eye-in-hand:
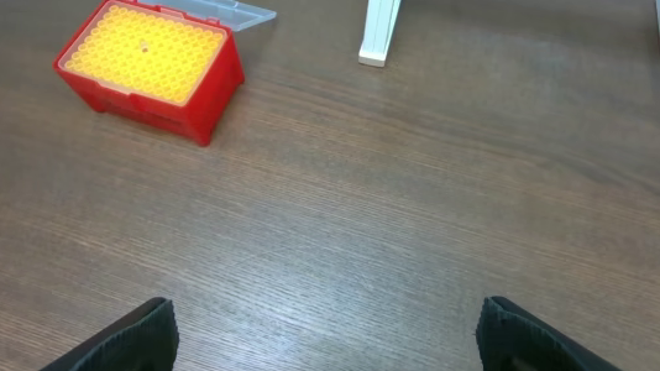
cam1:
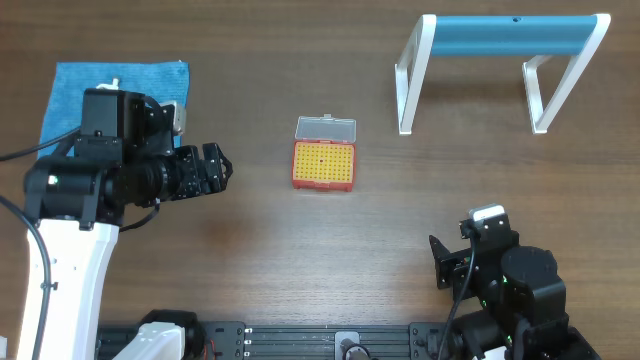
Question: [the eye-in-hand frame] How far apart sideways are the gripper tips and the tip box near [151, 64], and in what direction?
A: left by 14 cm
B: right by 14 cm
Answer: A

